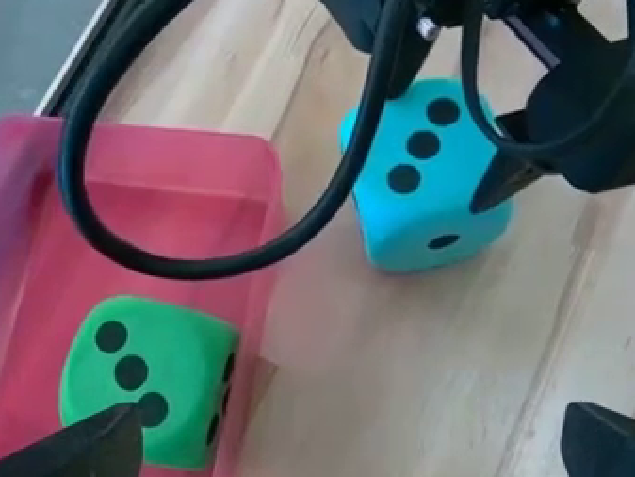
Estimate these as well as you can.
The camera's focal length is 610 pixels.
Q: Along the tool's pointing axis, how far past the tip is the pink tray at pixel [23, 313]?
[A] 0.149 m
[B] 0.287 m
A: [B] 0.287 m
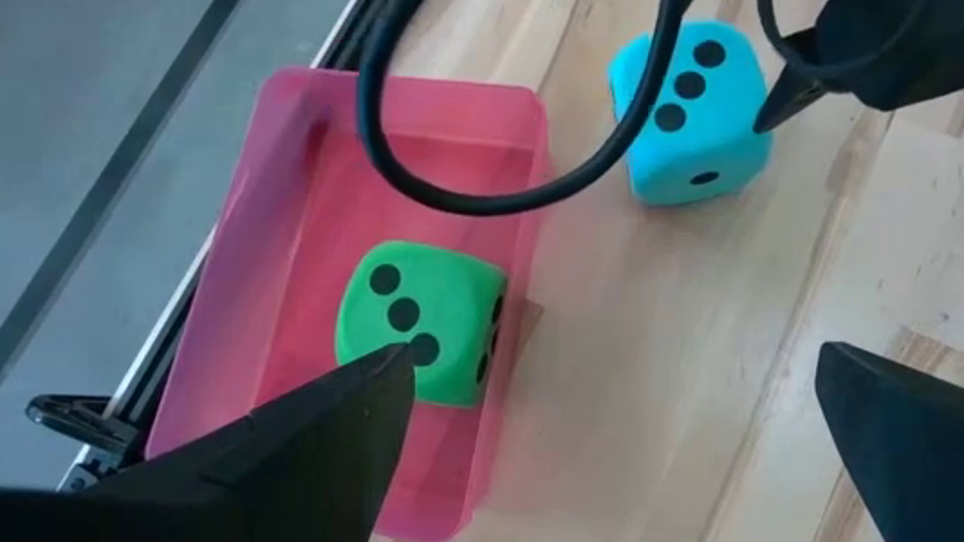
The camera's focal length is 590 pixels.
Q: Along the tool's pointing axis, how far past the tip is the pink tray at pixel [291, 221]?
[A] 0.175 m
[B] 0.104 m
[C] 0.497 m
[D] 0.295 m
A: [D] 0.295 m
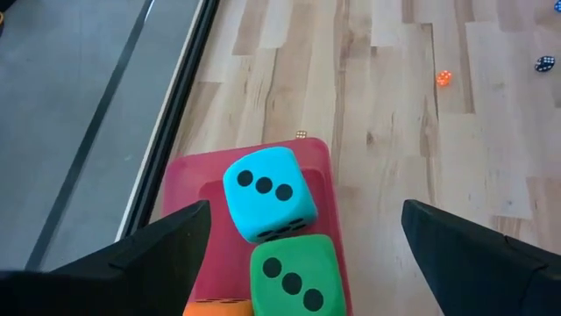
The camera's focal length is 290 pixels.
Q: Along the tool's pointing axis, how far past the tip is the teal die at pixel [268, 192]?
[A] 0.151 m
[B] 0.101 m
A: [A] 0.151 m
